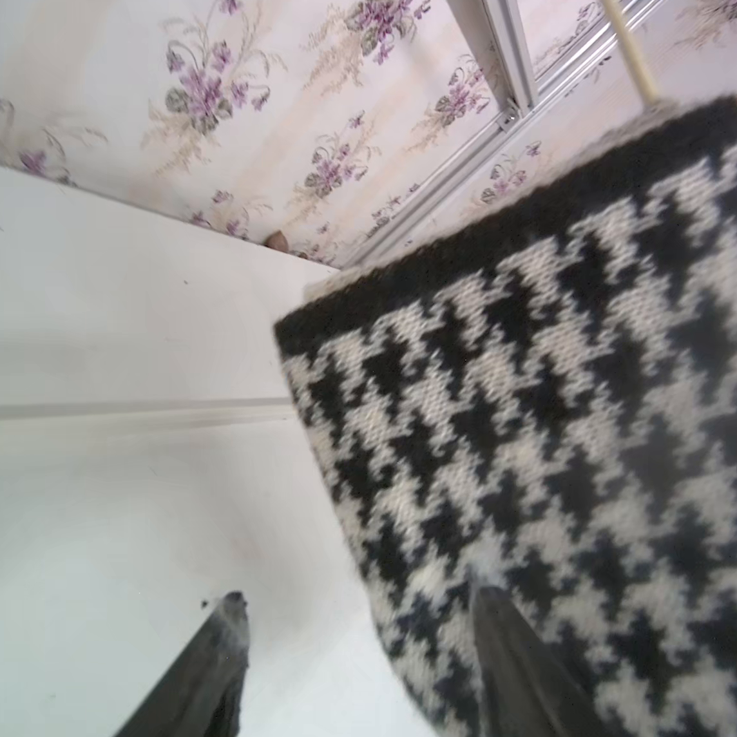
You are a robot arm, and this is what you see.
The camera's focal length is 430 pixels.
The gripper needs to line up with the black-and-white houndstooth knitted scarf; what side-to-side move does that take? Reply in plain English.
Roughly 81 millimeters to the right for the black-and-white houndstooth knitted scarf.
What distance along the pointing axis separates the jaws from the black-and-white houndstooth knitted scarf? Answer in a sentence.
The black-and-white houndstooth knitted scarf is 65 millimeters ahead.
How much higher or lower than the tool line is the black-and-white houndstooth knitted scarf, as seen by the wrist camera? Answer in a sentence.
Go 6 millimeters up.
